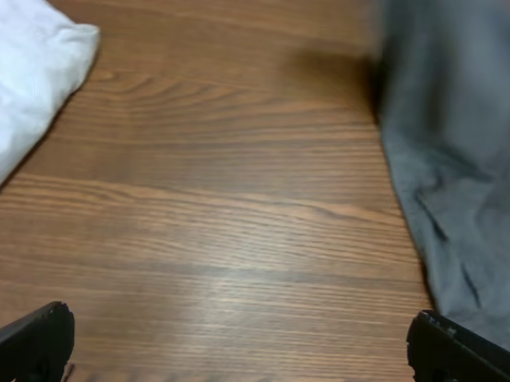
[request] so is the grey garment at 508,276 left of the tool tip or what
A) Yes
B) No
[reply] B)
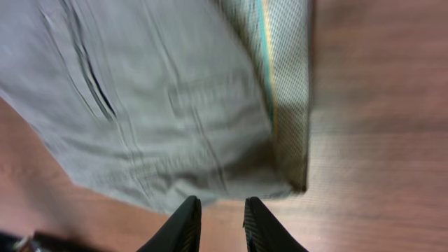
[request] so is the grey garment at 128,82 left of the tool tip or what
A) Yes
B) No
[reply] A)
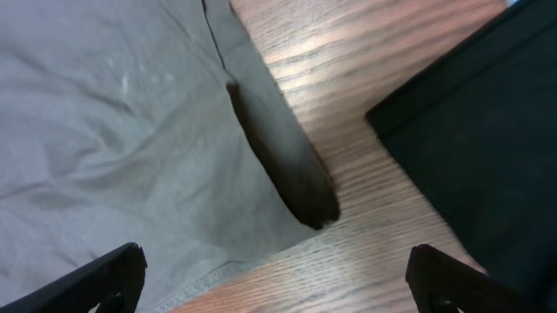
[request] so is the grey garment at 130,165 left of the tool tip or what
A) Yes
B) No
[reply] A)
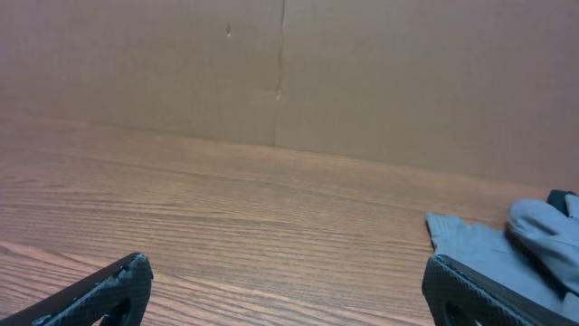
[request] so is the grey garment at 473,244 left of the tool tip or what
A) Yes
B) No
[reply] B)
